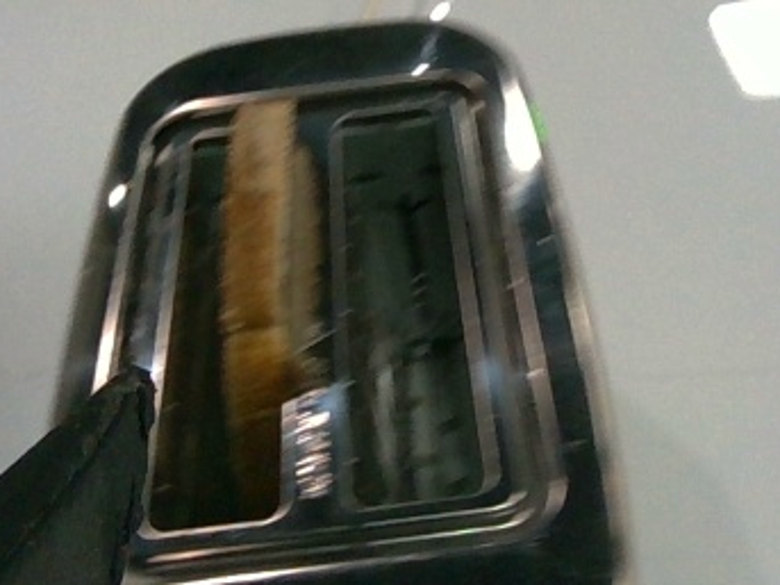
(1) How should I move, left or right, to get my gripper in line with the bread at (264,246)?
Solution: left
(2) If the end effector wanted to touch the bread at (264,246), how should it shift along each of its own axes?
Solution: left 48 mm, down 70 mm, forward 127 mm
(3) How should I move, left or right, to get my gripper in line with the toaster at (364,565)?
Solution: left
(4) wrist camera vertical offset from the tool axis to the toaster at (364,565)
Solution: down 116 mm
